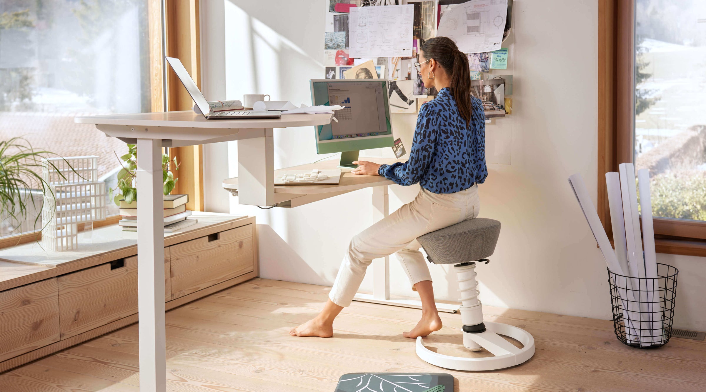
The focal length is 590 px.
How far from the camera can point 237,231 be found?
325 cm

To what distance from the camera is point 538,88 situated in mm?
2664

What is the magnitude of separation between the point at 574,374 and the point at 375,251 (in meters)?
0.85

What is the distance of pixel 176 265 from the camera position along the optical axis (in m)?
2.86

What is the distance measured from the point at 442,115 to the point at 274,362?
113 cm

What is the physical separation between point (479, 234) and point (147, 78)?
6.89 ft

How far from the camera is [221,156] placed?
3414 millimetres

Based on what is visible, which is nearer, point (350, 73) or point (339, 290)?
point (339, 290)

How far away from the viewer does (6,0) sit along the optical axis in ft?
8.21

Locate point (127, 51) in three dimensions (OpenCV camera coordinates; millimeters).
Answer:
(-1201, -770, 3131)

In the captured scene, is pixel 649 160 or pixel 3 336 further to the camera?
pixel 649 160

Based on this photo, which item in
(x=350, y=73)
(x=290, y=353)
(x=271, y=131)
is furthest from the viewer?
(x=350, y=73)

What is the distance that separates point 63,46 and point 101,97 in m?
0.31

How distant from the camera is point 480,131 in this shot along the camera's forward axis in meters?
2.29

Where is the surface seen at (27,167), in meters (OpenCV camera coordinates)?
(-1.46, -0.13, 2.63)

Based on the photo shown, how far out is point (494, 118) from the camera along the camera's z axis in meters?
2.76

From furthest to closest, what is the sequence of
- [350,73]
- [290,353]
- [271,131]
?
[350,73] > [290,353] > [271,131]

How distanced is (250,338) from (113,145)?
132cm

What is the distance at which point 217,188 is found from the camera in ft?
11.3

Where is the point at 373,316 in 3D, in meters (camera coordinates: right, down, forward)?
(0.10, 0.57, 2.75)

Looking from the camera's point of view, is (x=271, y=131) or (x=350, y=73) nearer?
(x=271, y=131)

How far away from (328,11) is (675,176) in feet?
5.97

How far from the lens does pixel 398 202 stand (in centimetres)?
301
